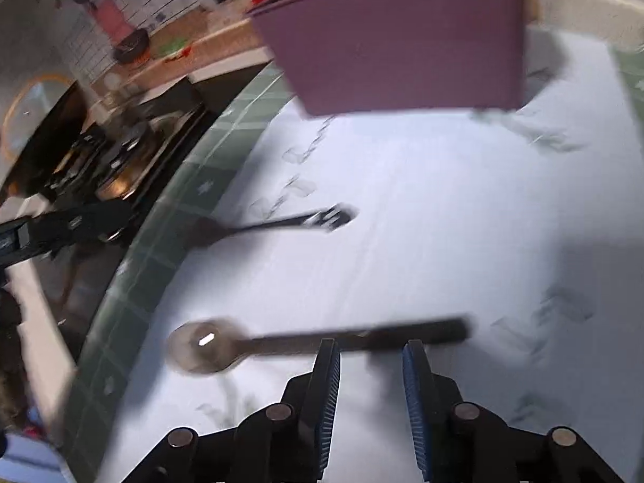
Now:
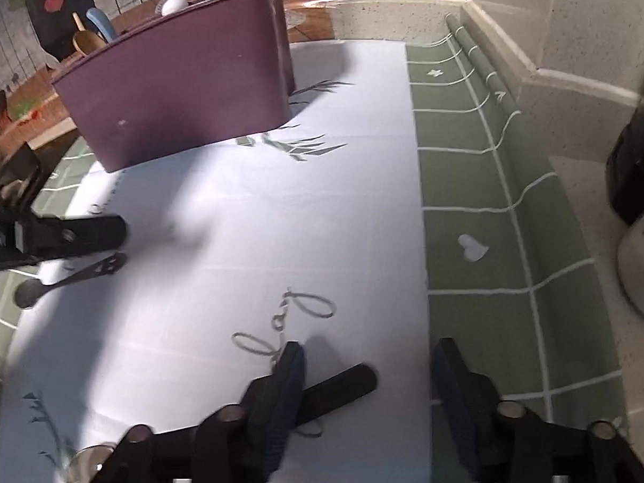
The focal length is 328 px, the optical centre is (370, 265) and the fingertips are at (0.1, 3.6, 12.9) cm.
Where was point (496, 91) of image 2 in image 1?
out of view
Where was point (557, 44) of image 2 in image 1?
out of view
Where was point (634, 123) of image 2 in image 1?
out of view
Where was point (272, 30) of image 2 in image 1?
[521, 12]
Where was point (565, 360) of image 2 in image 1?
out of view
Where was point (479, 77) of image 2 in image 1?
out of view
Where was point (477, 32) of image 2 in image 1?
out of view
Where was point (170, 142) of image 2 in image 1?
[390, 100]
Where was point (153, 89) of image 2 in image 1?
[377, 43]
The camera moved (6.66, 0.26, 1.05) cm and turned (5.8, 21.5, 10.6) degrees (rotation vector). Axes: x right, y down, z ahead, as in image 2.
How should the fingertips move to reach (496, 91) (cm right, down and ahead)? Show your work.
Same point in image 1: out of view, so can't triangulate
Depth ≈ 17.9 cm
Right of the camera ≈ 8.2 cm
Down from the camera ≈ -11.3 cm
Offset = (right, down, depth) − fingertips = (8.2, -11.3, 17.9) − (0.1, 3.6, 12.9) = (8.1, -14.9, 5.0) cm
Between the fingers? no
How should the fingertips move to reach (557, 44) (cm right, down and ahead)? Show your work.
Same point in image 1: out of view, so can't triangulate
Depth ≈ 13.7 cm
Right of the camera ≈ 11.1 cm
Down from the camera ≈ -13.1 cm
Offset = (right, down, depth) − fingertips = (11.1, -13.1, 13.7) − (0.1, 3.6, 12.9) = (11.0, -16.7, 0.8) cm
Between the fingers? no
